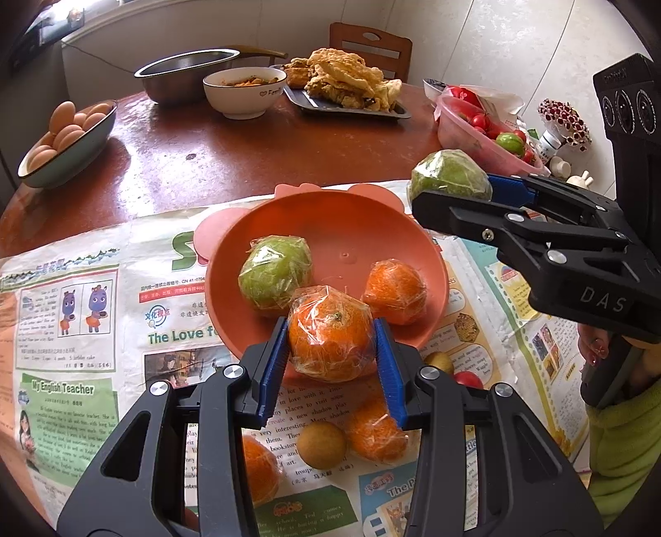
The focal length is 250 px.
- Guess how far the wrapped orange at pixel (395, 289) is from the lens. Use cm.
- 14.0 cm
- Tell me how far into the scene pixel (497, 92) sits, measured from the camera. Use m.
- 0.325 m
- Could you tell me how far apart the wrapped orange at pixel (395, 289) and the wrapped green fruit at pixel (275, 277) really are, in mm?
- 67 mm
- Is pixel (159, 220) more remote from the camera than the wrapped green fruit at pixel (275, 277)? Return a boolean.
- True
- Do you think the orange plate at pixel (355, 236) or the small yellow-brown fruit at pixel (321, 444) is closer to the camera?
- The small yellow-brown fruit
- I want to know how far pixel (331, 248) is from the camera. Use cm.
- 18.9 cm
